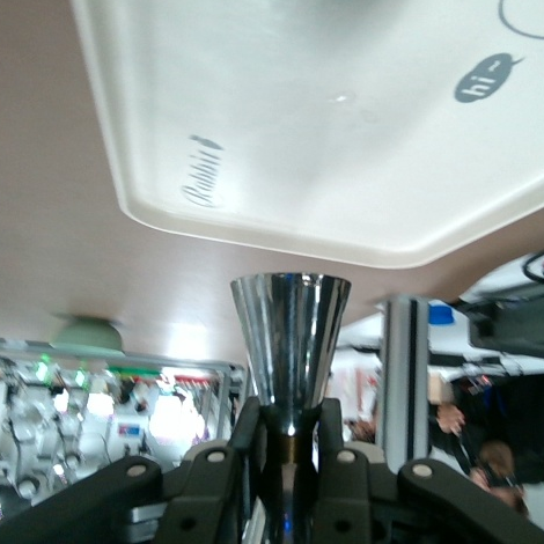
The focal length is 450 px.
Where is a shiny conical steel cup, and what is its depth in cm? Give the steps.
Pixel: (288, 311)
Opposite edges: (291, 273), (291, 435)
Span in the image = 435 − 273 = 162 px
Actual span ≈ 4.9 cm
Distance from the camera = focal length × actual span ÷ span in the image = 450 × 4.9 ÷ 162 = 13.6 cm
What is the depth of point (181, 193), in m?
0.29
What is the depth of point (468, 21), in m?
0.15
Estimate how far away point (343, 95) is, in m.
0.19
